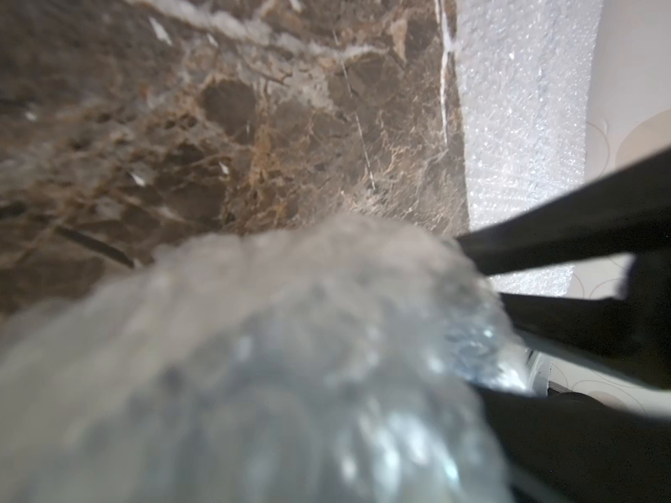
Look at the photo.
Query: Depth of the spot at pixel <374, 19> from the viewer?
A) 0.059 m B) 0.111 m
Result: B
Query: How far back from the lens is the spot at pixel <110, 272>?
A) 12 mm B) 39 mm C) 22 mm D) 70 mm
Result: D
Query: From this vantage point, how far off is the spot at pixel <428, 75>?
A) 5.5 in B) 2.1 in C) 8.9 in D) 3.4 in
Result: A
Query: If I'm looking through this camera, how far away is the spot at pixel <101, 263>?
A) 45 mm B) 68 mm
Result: B
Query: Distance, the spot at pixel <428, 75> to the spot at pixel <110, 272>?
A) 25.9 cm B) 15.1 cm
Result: B
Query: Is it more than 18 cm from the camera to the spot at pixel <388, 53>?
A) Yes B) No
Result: B
